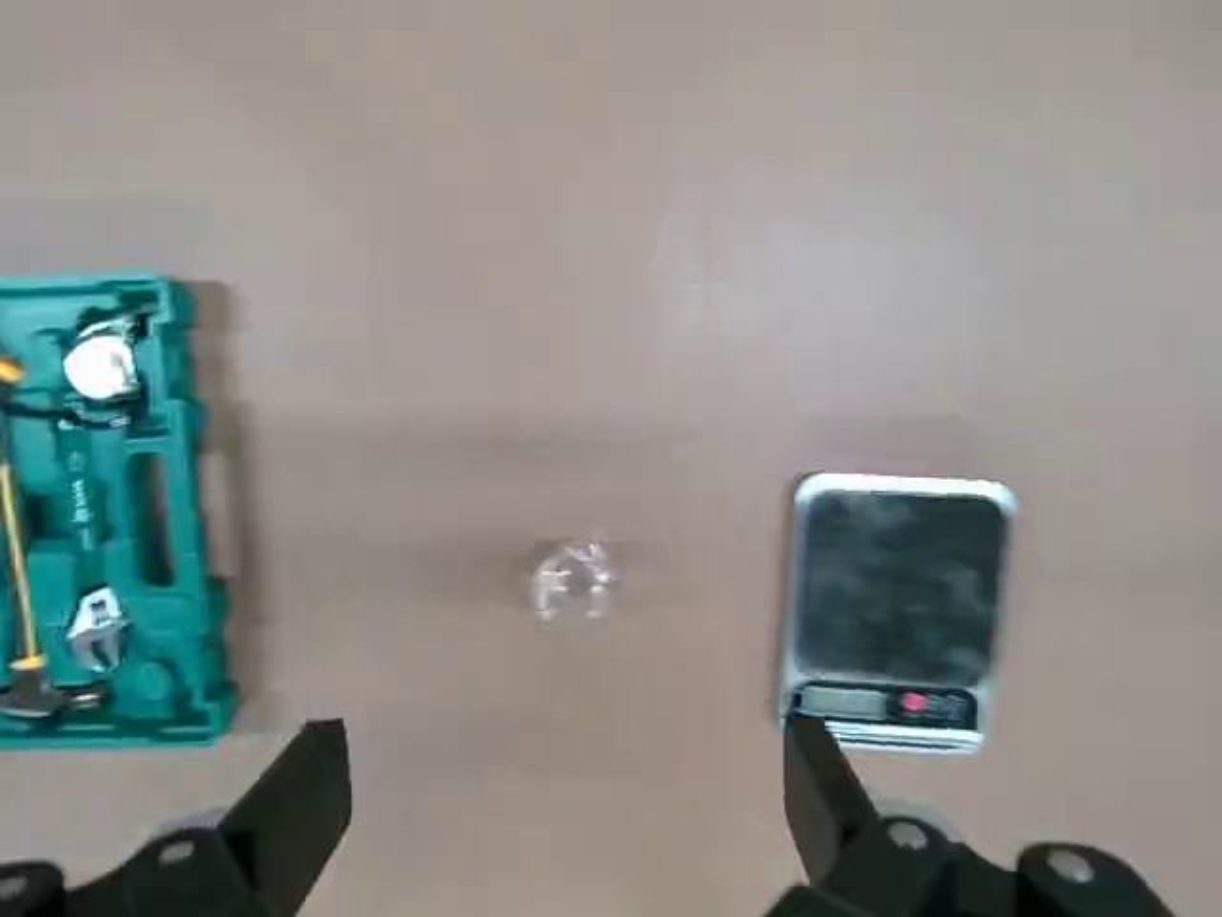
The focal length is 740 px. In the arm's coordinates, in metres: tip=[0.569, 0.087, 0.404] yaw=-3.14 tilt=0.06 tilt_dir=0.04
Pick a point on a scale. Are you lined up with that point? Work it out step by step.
Scale: pixel (898, 558)
Where the gripper would land: (638, 474)
Error right in the image ≈ 0.180 m
Error up in the image ≈ -0.055 m
Image right, in the arm's axes = (cos(yaw), sin(yaw)) = (cos(-3.14), sin(-3.14)) = (-1.000, -0.002)
Image up, in the arm's axes = (-sin(yaw), cos(yaw)) = (0.002, -1.000)
Move = error right × image right + error up × image up = 0.180 × (-1.000, -0.002) + (-0.055) × (0.002, -1.000) = (-0.180, 0.055) m
Target = tip + move = (0.569, 0.087) + (-0.180, 0.055) = (0.389, 0.142) m
Distance to move = √((-0.180)² + 0.055²) = 0.188 m
Lined up (within 0.02 m)? 0.188 ≥ 0.02, so no
